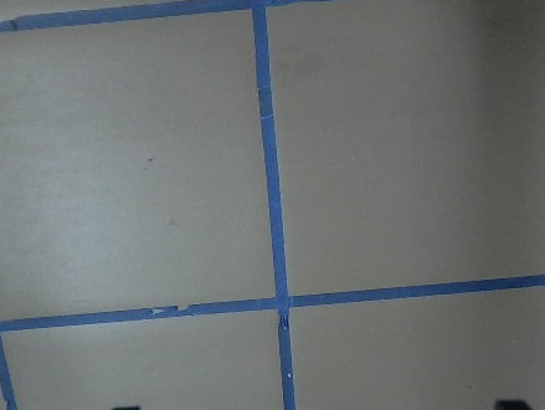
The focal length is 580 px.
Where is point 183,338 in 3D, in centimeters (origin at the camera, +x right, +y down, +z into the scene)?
(-7.6, 11.3, 48.8)

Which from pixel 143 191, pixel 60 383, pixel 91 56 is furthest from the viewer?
pixel 60 383

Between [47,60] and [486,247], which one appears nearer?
[47,60]

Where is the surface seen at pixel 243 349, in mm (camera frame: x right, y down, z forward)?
(-24, 123, 492)

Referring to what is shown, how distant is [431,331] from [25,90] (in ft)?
1.238

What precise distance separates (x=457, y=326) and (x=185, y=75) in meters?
0.303

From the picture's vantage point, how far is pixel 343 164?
1.477 ft

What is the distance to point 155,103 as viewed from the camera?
0.436m

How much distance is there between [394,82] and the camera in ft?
1.423

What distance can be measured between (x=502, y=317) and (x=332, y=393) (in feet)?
0.520

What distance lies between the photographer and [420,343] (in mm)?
491

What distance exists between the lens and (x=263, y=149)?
17.57 inches

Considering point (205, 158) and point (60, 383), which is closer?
point (205, 158)

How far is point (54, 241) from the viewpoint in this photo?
46.4 centimetres

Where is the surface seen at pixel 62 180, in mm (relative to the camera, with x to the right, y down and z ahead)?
(-164, -19, 451)

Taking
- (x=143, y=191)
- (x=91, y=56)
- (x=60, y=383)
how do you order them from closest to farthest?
(x=91, y=56)
(x=143, y=191)
(x=60, y=383)

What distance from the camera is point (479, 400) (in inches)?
19.95

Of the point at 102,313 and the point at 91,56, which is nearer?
the point at 91,56

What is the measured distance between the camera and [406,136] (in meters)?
0.445

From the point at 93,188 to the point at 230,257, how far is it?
12.1cm

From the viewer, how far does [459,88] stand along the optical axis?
43.6 centimetres

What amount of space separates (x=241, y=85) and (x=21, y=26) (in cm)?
16.5

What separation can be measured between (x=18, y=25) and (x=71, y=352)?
0.266m
